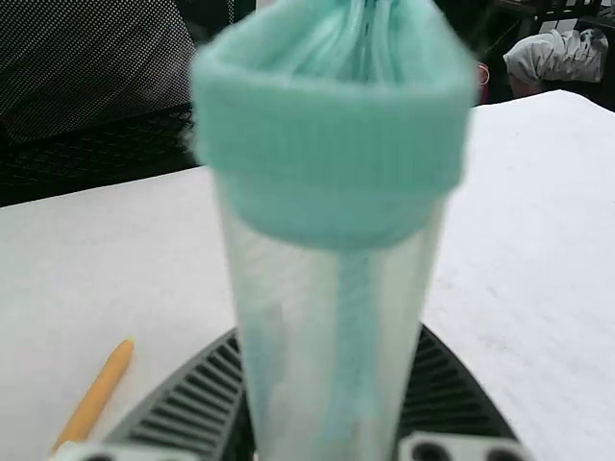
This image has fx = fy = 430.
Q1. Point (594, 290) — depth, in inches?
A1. Roughly 13.2 in

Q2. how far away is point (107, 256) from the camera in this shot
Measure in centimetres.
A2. Roughly 35.5 cm

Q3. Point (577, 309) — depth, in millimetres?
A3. Roughly 318 mm

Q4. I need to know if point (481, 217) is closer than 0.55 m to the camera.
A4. Yes

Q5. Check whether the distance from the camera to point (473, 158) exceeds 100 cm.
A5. No

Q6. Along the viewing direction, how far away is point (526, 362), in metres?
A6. Roughly 0.279 m

